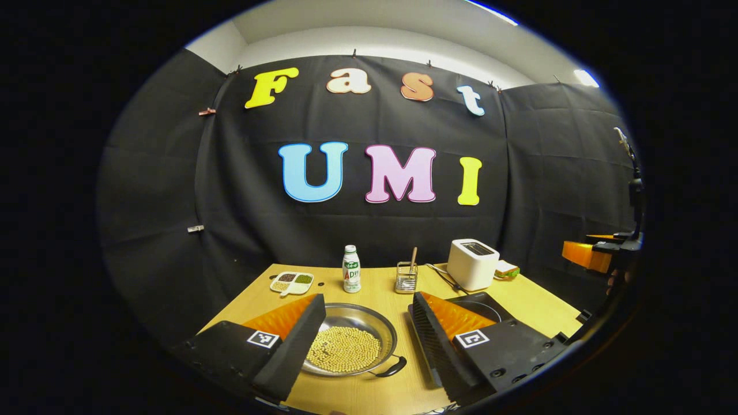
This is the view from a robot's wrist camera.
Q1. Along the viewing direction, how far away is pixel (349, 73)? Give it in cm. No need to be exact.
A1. About 82 cm.

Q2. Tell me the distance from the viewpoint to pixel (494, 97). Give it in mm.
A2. Close to 967 mm.

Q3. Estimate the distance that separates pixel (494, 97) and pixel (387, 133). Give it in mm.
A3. Looks like 1124 mm.

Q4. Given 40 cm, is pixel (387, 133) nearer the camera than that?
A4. Nope.

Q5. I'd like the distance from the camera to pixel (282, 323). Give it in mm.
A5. I'd estimate 93 mm.

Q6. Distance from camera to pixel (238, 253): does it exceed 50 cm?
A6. Yep.

